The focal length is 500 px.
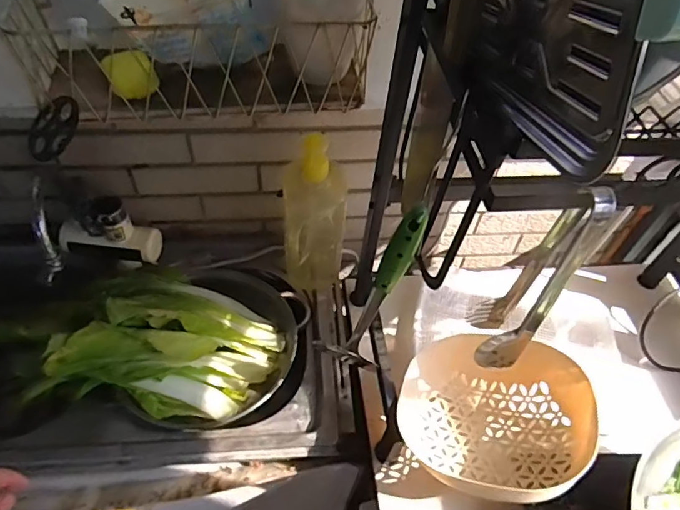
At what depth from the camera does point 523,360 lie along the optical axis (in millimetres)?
699

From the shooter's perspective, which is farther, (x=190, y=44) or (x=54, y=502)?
(x=54, y=502)

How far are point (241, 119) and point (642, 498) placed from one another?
697 mm

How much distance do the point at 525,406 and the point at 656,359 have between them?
0.28 meters

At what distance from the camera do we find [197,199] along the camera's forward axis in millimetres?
830

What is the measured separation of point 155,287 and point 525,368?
1.841ft

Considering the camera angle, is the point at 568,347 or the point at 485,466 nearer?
the point at 485,466

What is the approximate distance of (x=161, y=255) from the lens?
2.752 feet

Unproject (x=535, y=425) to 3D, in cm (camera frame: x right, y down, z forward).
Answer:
(25.1, 21.9, 65.1)

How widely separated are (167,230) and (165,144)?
17.8 cm

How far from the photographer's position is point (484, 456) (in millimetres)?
632

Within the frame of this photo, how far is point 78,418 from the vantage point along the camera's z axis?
2.301 feet

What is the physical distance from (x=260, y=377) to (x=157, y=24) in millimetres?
521

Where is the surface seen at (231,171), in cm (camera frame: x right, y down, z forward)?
(-17.6, -13.5, 80.2)

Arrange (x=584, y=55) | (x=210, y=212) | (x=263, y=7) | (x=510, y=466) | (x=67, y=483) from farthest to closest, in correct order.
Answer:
(x=210, y=212) > (x=67, y=483) > (x=510, y=466) > (x=263, y=7) > (x=584, y=55)

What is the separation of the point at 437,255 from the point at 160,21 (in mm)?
710

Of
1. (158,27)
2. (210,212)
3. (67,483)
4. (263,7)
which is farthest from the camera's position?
(210,212)

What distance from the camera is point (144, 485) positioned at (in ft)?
2.36

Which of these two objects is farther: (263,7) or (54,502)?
(54,502)

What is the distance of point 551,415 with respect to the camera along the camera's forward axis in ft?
2.14

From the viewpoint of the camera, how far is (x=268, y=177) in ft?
2.62

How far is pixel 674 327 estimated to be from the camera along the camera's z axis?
0.83m

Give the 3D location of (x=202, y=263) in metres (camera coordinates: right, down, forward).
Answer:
(-0.240, 0.015, 0.866)
